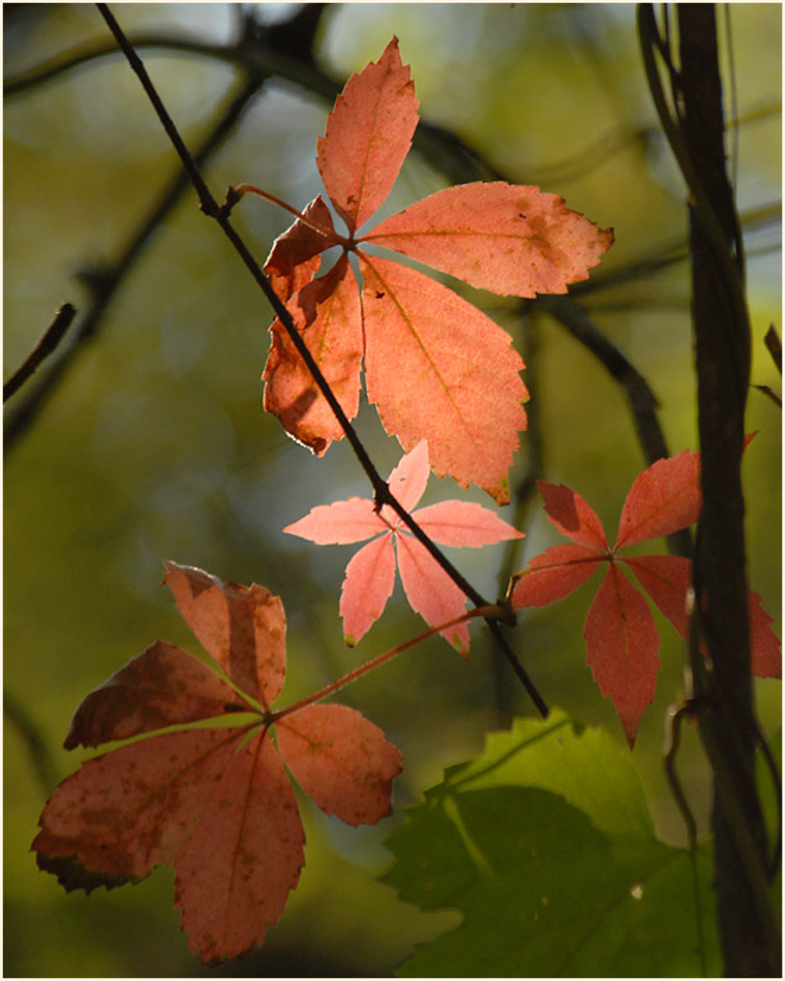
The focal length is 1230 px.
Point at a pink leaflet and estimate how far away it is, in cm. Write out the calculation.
Pixel: (441, 375)
Opposite edges: (363, 255), (508, 498)
Span in the image = √((508 - 363)² + (498 - 255)²) = 283 px
Real span ≈ 7.5 cm
Distance from the camera = focal length · real span / span in the image = 1230 · 7.5 / 283 = 32.6 cm
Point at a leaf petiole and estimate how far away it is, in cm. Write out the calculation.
Pixel: (385, 657)
Opposite edges: (265, 718), (502, 606)
Span in the image = √((502 - 265)² + (718 - 606)²) = 262 px
Real span ≈ 6.5 cm
Distance from the camera = focal length · real span / span in the image = 1230 · 6.5 / 262 = 30.5 cm
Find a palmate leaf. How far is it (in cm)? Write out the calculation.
Pixel: (406, 305)
Opposite edges: (393, 38), (439, 473)
Span in the image = √((439 - 393)² + (473 - 38)²) = 437 px
Real span ≈ 11.5 cm
Distance from the camera = focal length · real span / span in the image = 1230 · 11.5 / 437 = 32.4 cm
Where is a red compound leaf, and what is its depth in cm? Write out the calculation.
Pixel: (211, 772)
Opposite edges: (135, 881), (280, 605)
Span in the image = √((280 - 135)² + (881 - 605)²) = 312 px
Real span ≈ 7.9 cm
Distance from the camera = focal length · real span / span in the image = 1230 · 7.9 / 312 = 31.1 cm
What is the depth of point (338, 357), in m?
0.332
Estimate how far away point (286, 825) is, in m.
0.312
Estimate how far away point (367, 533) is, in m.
0.369
